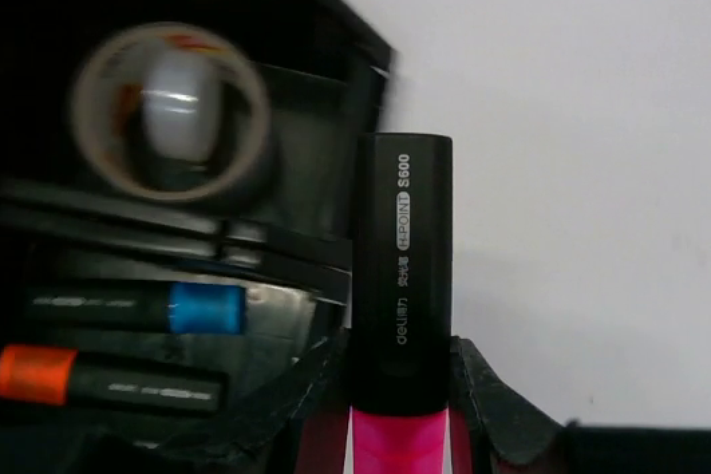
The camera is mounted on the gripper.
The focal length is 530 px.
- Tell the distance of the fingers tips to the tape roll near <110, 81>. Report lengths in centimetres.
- 20.6 cm
